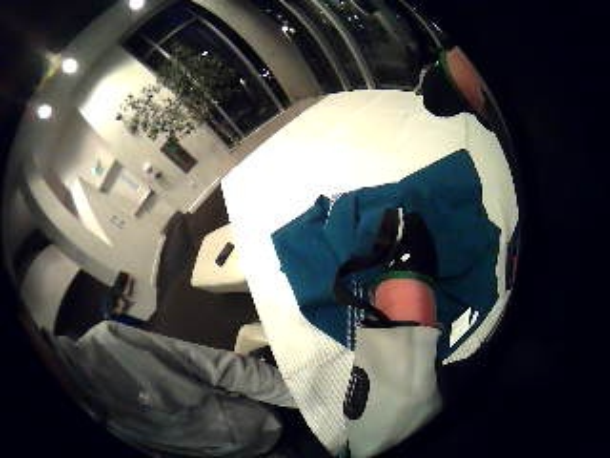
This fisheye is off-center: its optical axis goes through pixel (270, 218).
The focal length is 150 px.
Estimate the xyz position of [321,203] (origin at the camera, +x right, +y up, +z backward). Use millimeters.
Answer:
(93, 29, -261)

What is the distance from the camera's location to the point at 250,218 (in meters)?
0.426

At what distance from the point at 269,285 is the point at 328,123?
2.006ft

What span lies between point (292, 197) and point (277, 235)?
12.4 centimetres

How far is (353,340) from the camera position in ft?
0.414

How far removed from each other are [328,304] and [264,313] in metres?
0.127

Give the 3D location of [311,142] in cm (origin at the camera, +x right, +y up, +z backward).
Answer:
(14.8, 27.7, -48.6)

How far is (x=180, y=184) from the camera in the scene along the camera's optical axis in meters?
2.615

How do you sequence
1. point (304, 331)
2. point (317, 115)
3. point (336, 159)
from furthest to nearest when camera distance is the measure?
point (317, 115)
point (336, 159)
point (304, 331)

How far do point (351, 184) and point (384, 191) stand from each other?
0.323 ft

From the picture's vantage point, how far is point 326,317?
159 millimetres

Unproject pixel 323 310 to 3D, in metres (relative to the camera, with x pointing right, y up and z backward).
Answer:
(0.069, -0.120, -0.168)

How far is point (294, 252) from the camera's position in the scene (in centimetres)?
24.5

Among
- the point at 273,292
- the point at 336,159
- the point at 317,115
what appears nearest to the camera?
the point at 273,292

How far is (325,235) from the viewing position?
0.219 m

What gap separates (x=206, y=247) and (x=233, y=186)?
67.3 centimetres

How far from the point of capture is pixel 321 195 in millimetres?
270

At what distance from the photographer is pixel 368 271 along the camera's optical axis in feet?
0.488

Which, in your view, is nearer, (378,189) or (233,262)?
(378,189)

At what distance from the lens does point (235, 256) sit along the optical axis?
0.837 metres

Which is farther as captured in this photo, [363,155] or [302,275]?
[363,155]

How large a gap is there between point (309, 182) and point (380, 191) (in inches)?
7.59
